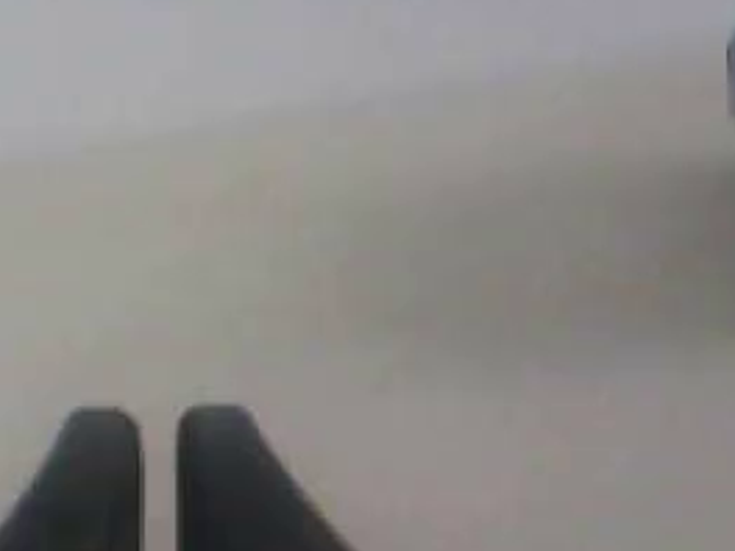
At what distance from the camera does the point at (672, 549) appear? In cm, please. Roughly is fine. -> 42 cm
What depth does the camera see the point at (254, 23) at? In cm, please. Roughly is fine. -> 68 cm
Quick check: how far is the point at (257, 326) from the point at (254, 23)? In cm, please. Roughly is fine. -> 19 cm
How far is the point at (672, 549) located from the point at (705, 193)? In cm, please. Roughly is fine. -> 22 cm
